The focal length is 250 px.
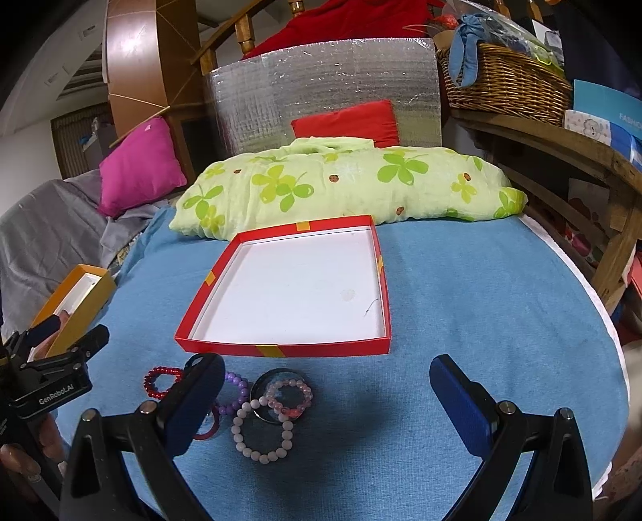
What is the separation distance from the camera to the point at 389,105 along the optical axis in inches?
30.23

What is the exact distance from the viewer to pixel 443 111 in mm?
740

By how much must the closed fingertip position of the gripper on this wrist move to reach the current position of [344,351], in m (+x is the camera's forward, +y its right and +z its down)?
(0.116, 0.019, 0.035)

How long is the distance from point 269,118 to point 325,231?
791 mm

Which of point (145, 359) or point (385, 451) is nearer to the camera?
point (385, 451)

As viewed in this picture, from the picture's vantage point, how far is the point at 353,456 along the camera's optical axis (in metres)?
0.172

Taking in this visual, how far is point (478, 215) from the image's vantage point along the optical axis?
1.378 ft

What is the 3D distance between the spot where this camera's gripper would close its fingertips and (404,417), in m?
0.126

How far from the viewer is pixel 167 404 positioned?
6.3cm

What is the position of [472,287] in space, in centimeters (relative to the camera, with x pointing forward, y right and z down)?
(30.1, 20.4, 0.7)

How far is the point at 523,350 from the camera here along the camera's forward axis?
0.208 meters

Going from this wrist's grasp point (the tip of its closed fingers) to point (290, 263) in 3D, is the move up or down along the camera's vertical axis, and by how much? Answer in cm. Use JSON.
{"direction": "up", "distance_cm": 6.8}

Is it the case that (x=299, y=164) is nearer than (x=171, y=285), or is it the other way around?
(x=171, y=285)

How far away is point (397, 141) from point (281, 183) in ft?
1.939

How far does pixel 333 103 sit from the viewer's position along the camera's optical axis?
2.658ft

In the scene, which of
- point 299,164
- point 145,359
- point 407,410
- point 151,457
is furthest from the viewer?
point 299,164

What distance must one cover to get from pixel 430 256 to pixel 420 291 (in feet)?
0.289

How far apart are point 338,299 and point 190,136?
1.030 m

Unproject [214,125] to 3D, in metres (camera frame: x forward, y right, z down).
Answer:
(0.883, -0.512, -0.723)

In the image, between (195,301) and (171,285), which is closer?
(195,301)

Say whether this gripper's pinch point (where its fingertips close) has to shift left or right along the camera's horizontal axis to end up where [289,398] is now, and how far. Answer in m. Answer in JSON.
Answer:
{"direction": "left", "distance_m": 0.037}

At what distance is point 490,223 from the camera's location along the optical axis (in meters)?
0.429

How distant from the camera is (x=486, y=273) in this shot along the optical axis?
12.49 inches

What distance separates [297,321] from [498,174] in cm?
58.9

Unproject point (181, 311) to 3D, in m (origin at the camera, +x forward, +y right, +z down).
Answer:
(0.354, -0.237, 0.048)

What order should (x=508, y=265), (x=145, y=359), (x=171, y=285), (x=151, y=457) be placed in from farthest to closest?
(x=171, y=285) → (x=508, y=265) → (x=145, y=359) → (x=151, y=457)

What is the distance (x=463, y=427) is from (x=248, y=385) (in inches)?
8.76
